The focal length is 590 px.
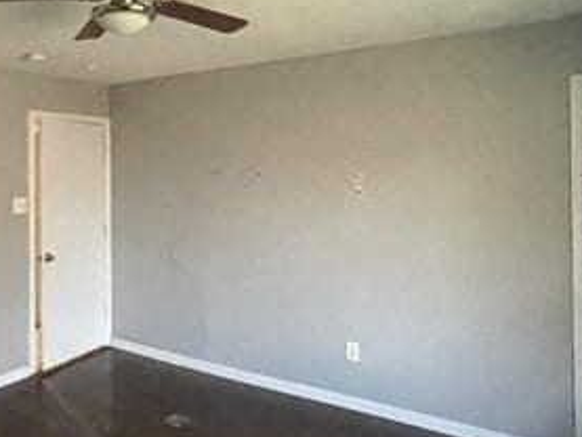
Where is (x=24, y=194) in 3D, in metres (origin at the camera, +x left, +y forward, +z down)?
(1.97, 4.10, -0.17)

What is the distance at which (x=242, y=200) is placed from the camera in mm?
4382

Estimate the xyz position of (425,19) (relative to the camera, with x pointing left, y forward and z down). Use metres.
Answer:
(-0.66, 3.28, -1.04)

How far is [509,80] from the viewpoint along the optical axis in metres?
3.58

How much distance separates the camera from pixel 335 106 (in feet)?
13.2

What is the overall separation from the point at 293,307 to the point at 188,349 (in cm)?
100

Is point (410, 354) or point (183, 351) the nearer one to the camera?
point (410, 354)

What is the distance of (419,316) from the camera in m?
3.92

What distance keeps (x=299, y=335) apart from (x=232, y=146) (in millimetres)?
1402

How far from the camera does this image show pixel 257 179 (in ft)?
14.1

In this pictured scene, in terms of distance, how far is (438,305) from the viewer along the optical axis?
12.7 feet

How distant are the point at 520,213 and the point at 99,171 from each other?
3038mm

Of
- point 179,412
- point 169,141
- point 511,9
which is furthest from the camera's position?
point 169,141

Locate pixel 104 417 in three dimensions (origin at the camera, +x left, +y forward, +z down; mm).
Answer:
(1182, 3677, 1249)

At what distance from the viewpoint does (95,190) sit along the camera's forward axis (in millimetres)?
4753

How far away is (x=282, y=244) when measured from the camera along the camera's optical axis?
4268mm

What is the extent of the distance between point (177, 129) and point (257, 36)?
1398 mm

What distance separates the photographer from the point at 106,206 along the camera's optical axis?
4866mm

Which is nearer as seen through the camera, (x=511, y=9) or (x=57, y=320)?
(x=511, y=9)

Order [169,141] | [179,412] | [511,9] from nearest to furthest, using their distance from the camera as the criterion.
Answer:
[511,9], [179,412], [169,141]

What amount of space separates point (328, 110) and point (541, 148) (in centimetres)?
120

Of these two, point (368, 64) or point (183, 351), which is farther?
point (183, 351)

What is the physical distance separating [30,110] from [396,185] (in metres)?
2.61
